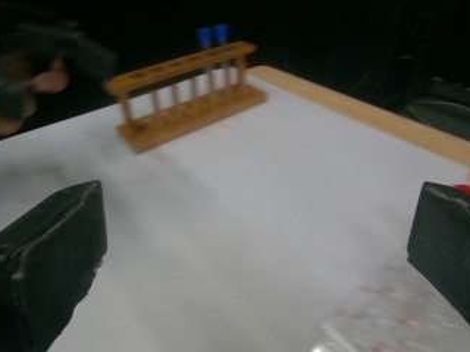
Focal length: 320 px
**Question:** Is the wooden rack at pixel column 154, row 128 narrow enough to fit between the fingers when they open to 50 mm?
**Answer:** No.

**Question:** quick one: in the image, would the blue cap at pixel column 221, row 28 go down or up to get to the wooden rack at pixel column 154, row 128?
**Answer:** Down.

